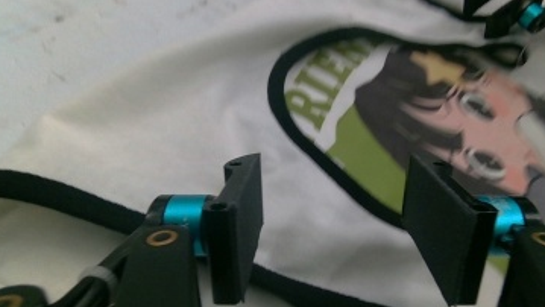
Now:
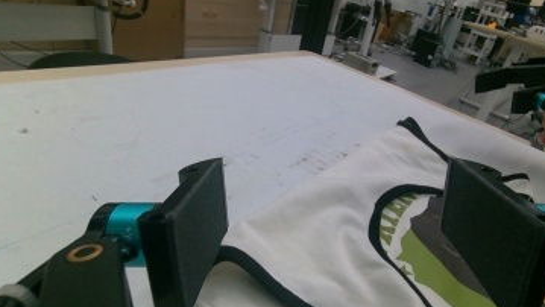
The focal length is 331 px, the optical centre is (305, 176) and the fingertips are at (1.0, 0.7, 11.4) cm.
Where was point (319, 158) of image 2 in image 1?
[228, 0]
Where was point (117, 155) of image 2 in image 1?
out of view
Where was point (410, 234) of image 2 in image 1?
[352, 114]
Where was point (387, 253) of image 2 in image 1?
[314, 142]
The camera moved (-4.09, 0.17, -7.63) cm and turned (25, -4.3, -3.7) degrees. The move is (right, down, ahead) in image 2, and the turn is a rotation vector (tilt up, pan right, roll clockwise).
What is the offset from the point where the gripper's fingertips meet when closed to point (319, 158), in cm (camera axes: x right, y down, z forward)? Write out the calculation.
Match in image 1: (228, 0)
Lens distortion: small
Without the rotation = (228, 0) rotated by (-25, 4.3, 3.7) degrees = (267, 157)
Shift in x = 267 - 319 = -52 px
Pixels from centre = 267 - 305 = -38 px
Depth = (focal length * move right - pixels from centre * move ahead) / shift = (331 * (-4.09) - (-38) * (-7.63)) / (-52) = (-1353.79 - 289.94) / (-52) = -1643.73 / (-52) = 31.6 cm
Right of the camera = (x - centre x) * depth / focal length = (319 - 305) * 31.6 / 331 = 1.3 cm
Down from the camera = (y - centre y) * depth / focal length = (158 - 176) * 31.6 / 331 = -1.7 cm
From the fingertips = (right, down, depth) - fingertips = (1.3, -1.7, 31.6) - (1.0, 0.7, 11.4) = (0.3, -2.4, 20.2) cm
Would closing now pinch that exact spot? no
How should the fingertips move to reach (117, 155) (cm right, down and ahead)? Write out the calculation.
Match in image 1: out of view, so can't triangulate
Depth by eye: about 24.6 cm
Right of the camera = (x - centre x) * depth / focal length = (117 - 305) * 24.6 / 331 = -14.0 cm
Down from the camera = (y - centre y) * depth / focal length = (155 - 176) * 24.6 / 331 = -1.6 cm
From the fingertips = (right, down, depth) - fingertips = (-14.0, -1.6, 24.6) - (1.0, 0.7, 11.4) = (-15.0, -2.3, 13.2) cm
Would closing now pinch that exact spot? no
